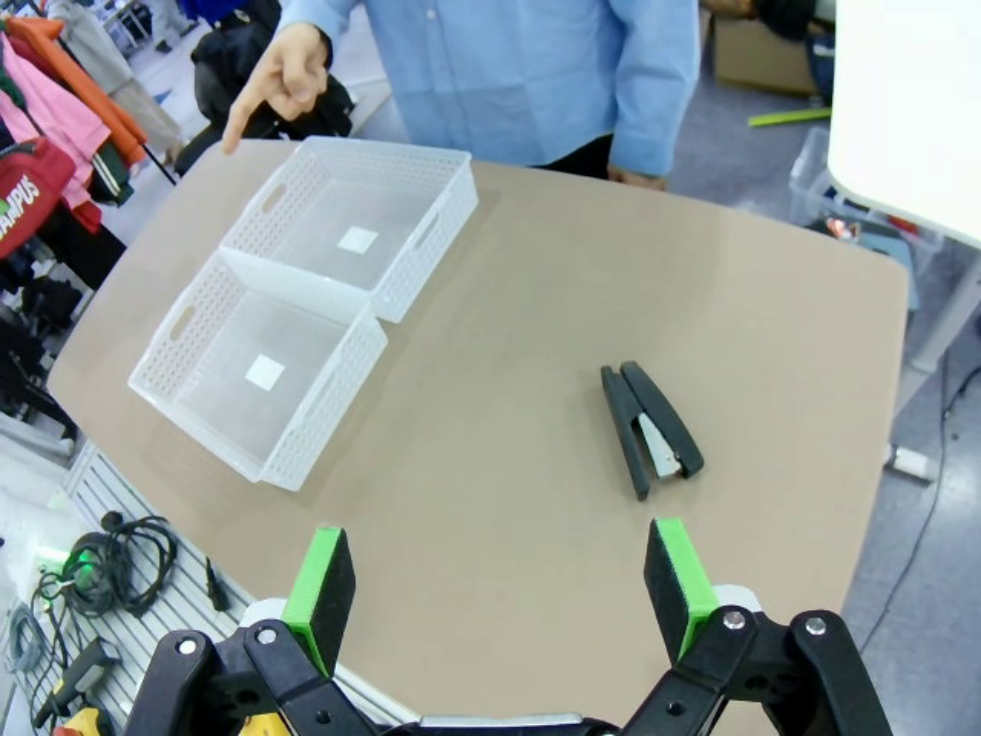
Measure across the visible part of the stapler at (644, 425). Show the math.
Real span ≈ 5.3 cm
Endpoints: (618, 434), (676, 415)
Span in pixels = √((676 − 618)² + (434 − 415)²) = 61 px
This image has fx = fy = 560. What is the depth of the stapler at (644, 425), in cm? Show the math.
Distance from the camera = focal length × real span / span in pixels = 560 × 5.3 / 61 = 48.7 cm
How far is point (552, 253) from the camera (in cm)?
60.0
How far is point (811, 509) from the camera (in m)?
0.41
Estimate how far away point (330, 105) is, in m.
2.20
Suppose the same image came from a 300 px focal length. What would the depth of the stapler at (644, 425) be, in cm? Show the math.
Distance from the camera = focal length × real span / span in pixels = 300 × 5.3 / 61 = 26.1 cm
